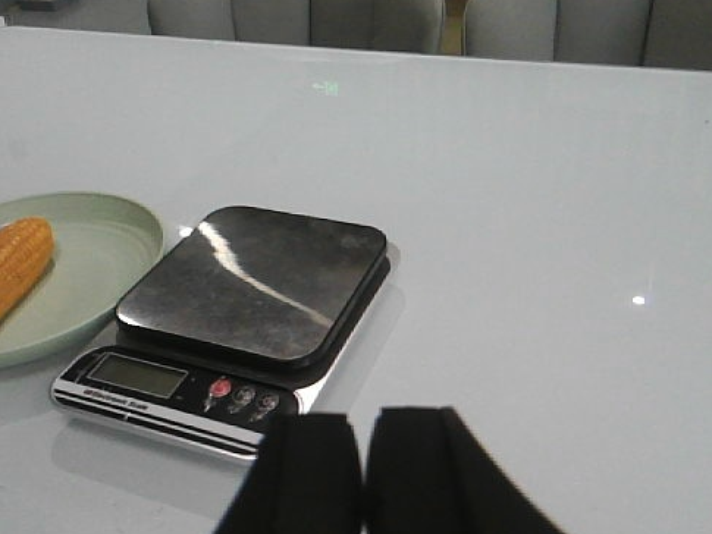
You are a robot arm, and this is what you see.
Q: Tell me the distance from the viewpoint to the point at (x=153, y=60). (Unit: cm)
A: 92.2 cm
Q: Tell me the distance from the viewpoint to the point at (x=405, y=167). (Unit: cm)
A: 64.4 cm
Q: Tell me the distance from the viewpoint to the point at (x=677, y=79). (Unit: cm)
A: 76.6 cm
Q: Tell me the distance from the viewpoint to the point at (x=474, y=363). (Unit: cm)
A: 43.3 cm
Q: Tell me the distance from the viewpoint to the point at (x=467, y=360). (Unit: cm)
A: 43.6 cm
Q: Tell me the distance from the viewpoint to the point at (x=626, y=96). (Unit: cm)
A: 74.2 cm
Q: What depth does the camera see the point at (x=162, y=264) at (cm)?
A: 46.8 cm
